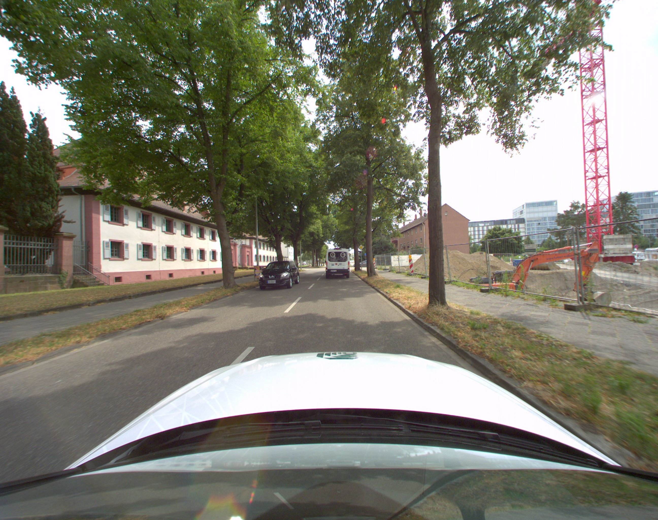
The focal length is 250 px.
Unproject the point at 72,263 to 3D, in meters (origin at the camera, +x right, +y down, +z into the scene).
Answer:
(-17.84, 0.32, 16.81)

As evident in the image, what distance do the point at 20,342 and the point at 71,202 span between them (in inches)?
786

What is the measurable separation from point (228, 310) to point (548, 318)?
27.8ft

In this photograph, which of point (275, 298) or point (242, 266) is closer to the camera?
point (275, 298)

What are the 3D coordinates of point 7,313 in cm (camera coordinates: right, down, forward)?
(-925, 154, 699)

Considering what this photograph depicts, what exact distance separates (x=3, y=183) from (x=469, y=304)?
82.1ft

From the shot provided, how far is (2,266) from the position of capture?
13306 mm

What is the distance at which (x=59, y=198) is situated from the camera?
16412mm

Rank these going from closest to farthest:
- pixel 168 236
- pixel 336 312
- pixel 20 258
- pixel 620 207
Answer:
pixel 336 312 < pixel 20 258 < pixel 168 236 < pixel 620 207

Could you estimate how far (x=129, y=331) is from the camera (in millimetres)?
5825

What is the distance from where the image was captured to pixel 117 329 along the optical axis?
5785 millimetres

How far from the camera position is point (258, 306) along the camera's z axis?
8.46m

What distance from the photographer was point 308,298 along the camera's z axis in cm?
997

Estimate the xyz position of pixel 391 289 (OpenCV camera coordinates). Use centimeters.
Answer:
(258, 137, 1098)

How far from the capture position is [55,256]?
1620 cm

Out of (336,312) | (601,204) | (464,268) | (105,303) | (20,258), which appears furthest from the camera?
(601,204)

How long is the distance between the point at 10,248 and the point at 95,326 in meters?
15.4

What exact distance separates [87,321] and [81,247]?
55.5 feet

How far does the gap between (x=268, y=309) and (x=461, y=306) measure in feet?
18.6

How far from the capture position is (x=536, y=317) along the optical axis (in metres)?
5.28

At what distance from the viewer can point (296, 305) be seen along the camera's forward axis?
8.29 m

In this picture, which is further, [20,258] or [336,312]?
[20,258]

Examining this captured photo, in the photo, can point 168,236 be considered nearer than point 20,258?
No
